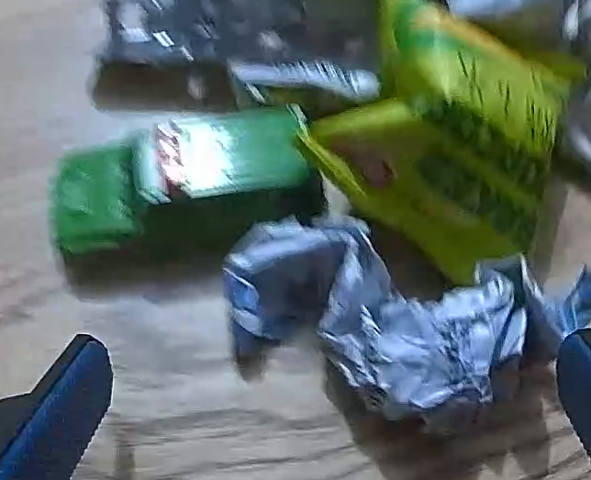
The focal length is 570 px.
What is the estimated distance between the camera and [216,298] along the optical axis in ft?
0.516

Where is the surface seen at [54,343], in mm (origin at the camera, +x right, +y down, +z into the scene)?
(-67, 30, 145)

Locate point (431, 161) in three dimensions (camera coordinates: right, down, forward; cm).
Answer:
(3.5, -2.0, 13.9)

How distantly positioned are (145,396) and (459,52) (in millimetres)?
123

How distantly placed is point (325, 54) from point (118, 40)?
0.076 meters

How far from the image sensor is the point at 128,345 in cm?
14.8

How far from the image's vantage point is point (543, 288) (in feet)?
0.545

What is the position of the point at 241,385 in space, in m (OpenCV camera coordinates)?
(-0.014, 0.038, 0.145)

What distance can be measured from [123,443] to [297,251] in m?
0.067

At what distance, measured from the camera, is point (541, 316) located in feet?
0.428

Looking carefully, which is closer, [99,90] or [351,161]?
[351,161]

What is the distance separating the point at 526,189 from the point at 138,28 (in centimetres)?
14.5

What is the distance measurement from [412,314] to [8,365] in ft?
0.358

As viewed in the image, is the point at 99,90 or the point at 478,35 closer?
the point at 478,35

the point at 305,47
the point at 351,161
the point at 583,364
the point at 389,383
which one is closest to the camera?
the point at 583,364

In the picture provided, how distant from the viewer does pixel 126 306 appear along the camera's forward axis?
0.153 metres

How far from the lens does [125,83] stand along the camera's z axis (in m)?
0.194

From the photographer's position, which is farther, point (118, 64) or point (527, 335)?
point (118, 64)

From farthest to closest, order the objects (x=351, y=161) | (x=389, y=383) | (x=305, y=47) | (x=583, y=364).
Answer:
(x=305, y=47) → (x=351, y=161) → (x=389, y=383) → (x=583, y=364)

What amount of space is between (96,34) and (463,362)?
0.183 metres

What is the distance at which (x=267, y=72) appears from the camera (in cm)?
18.2

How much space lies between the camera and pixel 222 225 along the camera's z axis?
15.6 cm

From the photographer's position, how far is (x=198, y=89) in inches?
7.70
